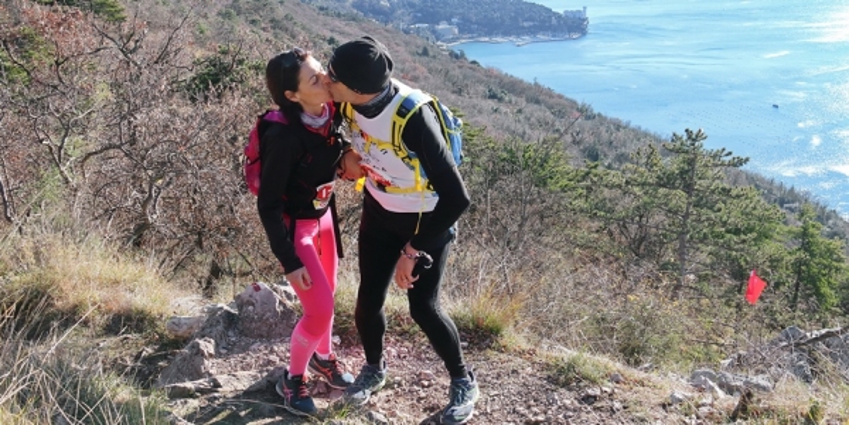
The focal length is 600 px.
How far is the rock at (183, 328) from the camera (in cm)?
318.4
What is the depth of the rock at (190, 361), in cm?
280.1
